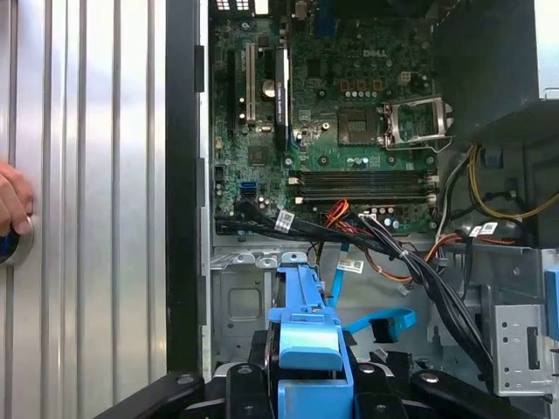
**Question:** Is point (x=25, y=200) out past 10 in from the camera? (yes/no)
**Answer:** Yes

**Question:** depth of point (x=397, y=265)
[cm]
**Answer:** About 38.9 cm

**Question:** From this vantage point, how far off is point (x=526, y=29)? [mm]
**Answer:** About 257 mm

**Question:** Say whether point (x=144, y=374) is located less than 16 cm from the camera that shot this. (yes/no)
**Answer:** No

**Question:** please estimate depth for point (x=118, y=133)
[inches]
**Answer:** About 15.7 in

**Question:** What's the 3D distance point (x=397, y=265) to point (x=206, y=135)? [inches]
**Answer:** About 10.5 in

